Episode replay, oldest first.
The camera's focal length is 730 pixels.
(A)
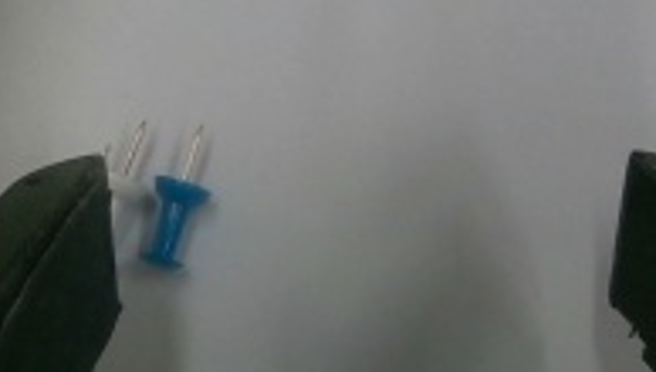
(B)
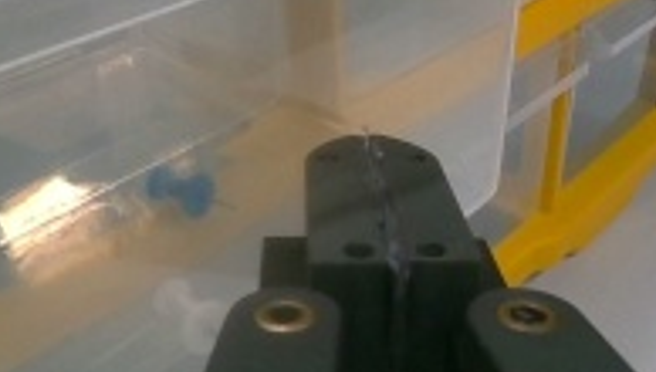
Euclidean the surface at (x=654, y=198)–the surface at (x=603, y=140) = 4.0 cm
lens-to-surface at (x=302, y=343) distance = 7.1 cm
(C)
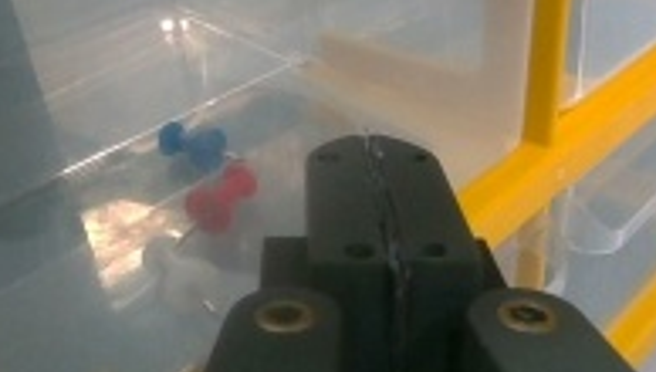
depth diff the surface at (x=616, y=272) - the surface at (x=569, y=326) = 14.8 cm
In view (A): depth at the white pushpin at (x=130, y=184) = 11.5 cm
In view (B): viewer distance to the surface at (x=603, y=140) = 34.0 cm
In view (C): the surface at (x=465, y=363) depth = 7.6 cm
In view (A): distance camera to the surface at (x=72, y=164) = 8.7 cm
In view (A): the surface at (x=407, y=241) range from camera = 11.8 cm
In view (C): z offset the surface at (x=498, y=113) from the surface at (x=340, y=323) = 5.0 cm
